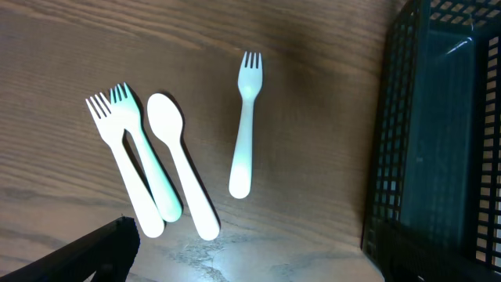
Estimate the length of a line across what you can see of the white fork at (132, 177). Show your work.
True size ≈ 16.6 cm
Opposite edges: (96, 95), (158, 235)
Apparent size = √((158 - 96)² + (235 - 95)²) = 153 px
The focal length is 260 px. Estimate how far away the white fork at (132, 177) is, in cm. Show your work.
Depth = focal length × true size / apparent size = 260 × 16.6 / 153 = 28.2 cm
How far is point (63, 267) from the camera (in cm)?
6.2
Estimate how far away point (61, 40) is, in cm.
28.7
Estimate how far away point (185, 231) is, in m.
0.26
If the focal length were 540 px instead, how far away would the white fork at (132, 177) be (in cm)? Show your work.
Depth = focal length × true size / apparent size = 540 × 16.6 / 153 = 58.6 cm
